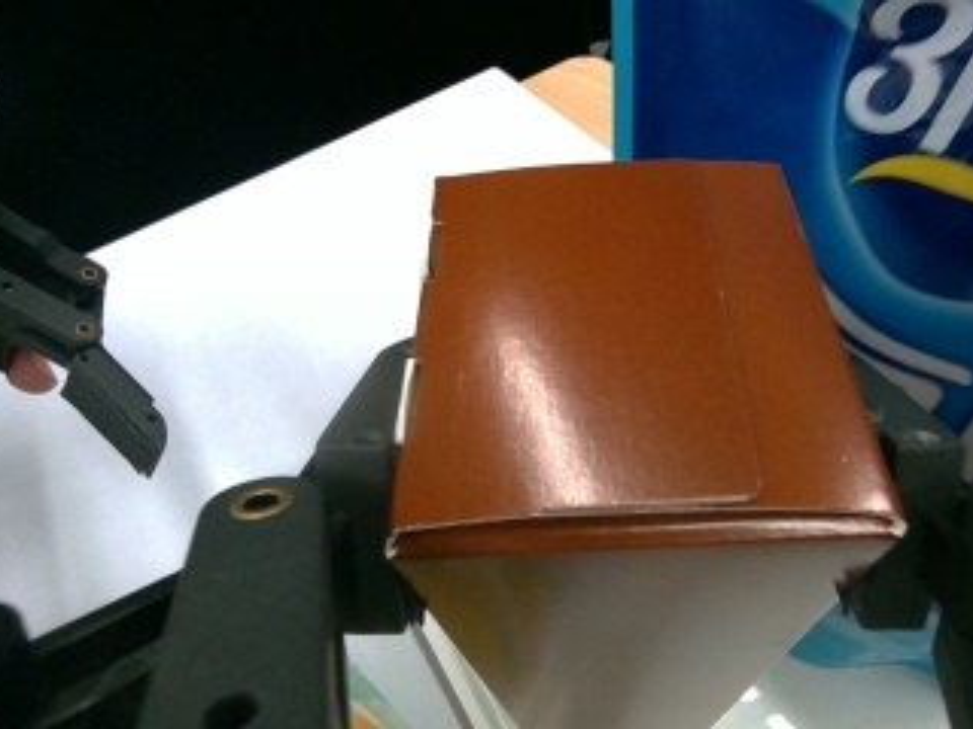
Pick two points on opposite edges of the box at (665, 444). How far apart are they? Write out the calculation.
Physical size: about 5.3 cm
Endpoints: (402, 444), (877, 444)
Size in the image = 877 - 402 = 475 px
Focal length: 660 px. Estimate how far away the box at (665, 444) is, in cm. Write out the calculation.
Distance from the camera = focal length * physical size / size in the image = 660 * 5.3 / 475 = 7.4 cm
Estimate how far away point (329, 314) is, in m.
0.374
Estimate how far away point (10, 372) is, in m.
0.226
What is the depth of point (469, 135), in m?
0.459
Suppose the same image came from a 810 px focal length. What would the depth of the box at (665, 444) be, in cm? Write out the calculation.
Distance from the camera = focal length * physical size / size in the image = 810 * 5.3 / 475 = 9.0 cm
